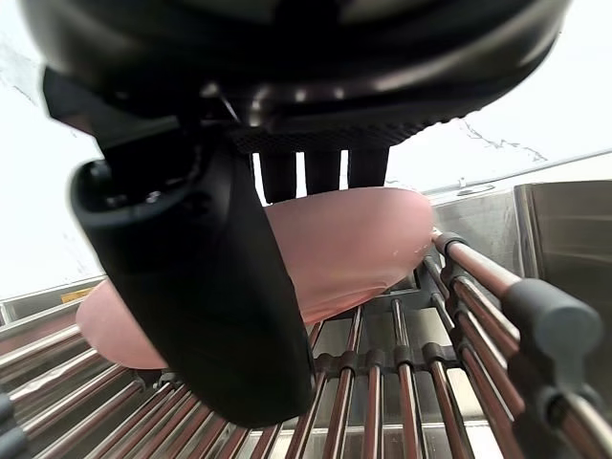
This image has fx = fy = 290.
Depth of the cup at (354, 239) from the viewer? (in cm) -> It's about 10.5 centimetres away.
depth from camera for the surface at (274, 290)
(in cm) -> I'd say 6.6 centimetres.
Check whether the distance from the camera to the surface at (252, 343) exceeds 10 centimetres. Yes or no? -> no
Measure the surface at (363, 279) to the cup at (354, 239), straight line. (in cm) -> Approximately 1.6 centimetres.
